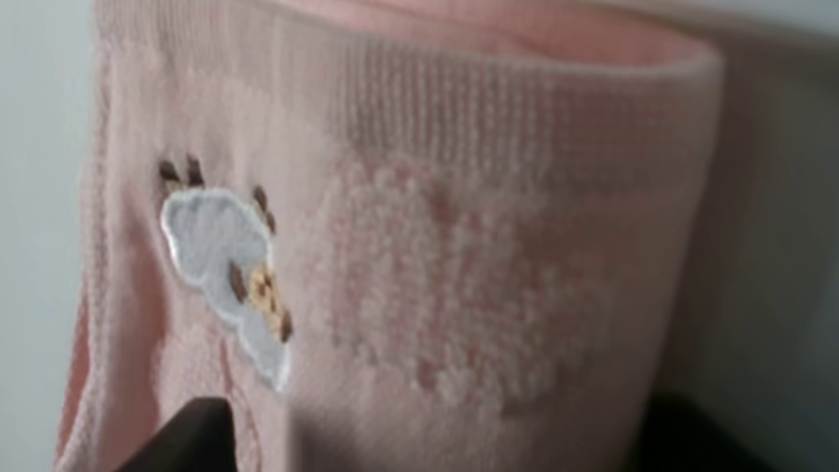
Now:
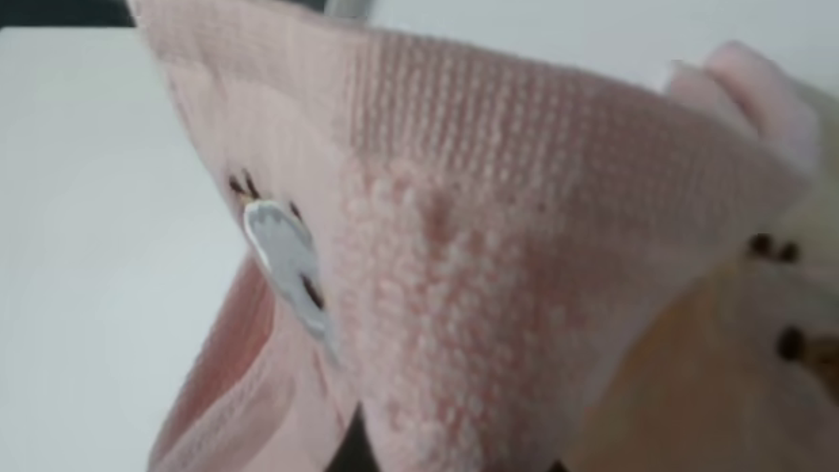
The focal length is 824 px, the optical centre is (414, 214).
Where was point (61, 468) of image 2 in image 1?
out of view
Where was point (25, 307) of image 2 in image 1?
out of view
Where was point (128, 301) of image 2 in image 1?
out of view
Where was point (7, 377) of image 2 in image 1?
out of view
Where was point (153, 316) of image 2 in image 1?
out of view
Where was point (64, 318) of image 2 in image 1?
out of view
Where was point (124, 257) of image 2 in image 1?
out of view
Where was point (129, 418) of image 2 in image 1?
out of view
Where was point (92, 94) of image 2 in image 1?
out of view
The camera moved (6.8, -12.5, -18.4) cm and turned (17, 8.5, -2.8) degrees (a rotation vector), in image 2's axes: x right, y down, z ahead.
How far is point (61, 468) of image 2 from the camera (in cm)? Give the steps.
Match in image 1: out of view, so can't triangulate
Depth by eye ≈ 37.9 cm
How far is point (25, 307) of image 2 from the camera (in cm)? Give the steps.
Match in image 1: out of view, so can't triangulate
Depth by eye ≈ 41.6 cm
